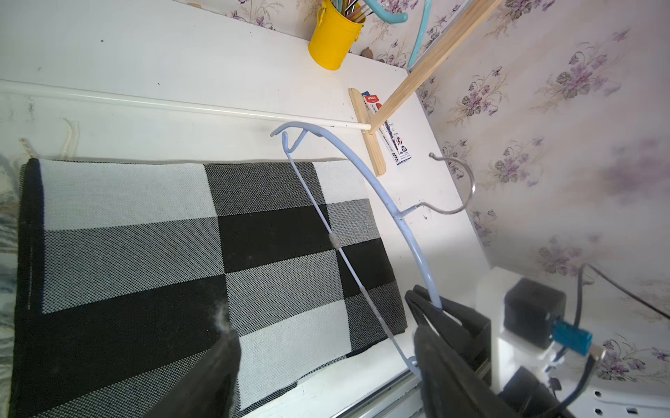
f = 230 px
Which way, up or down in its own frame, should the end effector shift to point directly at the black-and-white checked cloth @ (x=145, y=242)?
down
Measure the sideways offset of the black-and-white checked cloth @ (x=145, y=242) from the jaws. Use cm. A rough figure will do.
left: 22 centimeters
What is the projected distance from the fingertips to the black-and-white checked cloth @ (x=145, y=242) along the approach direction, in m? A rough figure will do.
0.16 meters
